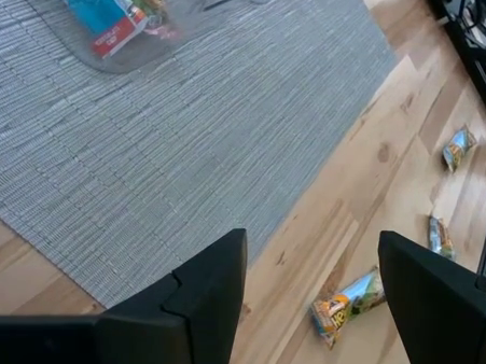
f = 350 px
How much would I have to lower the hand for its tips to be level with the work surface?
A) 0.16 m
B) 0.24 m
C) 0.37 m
A) 0.16 m
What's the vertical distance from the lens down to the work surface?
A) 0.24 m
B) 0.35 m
A) 0.24 m
